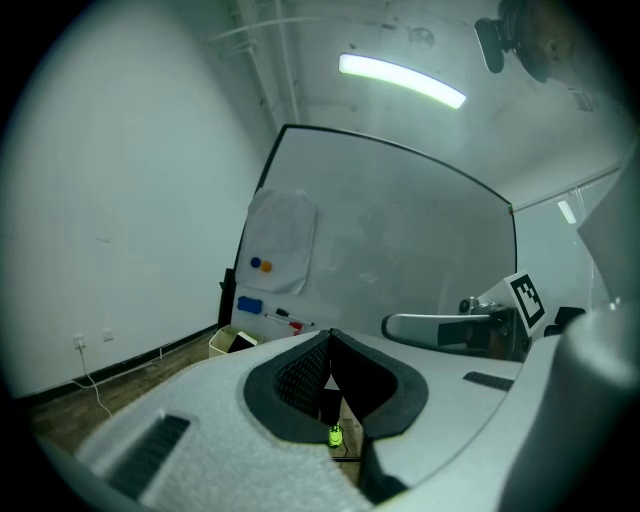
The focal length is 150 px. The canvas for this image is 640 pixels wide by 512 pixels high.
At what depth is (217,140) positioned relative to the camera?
1213mm

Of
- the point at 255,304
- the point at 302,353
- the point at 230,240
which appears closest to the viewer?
the point at 302,353

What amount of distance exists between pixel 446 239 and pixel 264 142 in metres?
2.73

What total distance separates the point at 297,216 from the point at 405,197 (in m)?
0.35

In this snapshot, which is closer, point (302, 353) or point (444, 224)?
point (302, 353)

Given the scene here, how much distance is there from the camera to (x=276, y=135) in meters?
2.18

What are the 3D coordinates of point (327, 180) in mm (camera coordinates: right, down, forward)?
(15, -238, 445)

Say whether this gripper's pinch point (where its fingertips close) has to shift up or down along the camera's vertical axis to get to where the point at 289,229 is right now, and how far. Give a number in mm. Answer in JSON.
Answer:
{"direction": "up", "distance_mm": 130}

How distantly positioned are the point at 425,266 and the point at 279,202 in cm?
48.4

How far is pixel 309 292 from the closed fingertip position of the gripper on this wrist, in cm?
30.6

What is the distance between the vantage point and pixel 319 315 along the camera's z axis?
401 mm

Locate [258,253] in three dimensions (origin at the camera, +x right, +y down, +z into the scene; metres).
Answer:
(-0.187, -0.007, 0.419)

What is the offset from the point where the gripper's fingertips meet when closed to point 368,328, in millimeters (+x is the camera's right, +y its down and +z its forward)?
(121, 152, 285)

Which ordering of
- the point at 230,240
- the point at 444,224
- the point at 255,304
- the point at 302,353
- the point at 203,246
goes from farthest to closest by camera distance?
the point at 230,240 → the point at 203,246 → the point at 444,224 → the point at 255,304 → the point at 302,353

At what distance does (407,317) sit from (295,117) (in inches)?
107.99

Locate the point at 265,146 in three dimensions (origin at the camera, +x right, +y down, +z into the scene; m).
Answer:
(-0.932, -1.788, 2.060)

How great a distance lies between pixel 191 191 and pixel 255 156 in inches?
47.23

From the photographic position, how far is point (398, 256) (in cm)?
41.9

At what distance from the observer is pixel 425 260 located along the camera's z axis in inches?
16.43

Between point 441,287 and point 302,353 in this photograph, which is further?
point 441,287

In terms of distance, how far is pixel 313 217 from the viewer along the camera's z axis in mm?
418

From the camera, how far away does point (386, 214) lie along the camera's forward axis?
433 millimetres

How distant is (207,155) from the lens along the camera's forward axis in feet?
3.86

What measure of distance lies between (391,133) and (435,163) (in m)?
2.11

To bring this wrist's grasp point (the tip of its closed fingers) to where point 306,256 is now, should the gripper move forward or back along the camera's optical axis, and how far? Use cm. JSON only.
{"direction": "forward", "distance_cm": 30.6}

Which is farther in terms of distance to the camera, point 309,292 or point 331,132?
point 331,132

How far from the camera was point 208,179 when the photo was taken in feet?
4.26
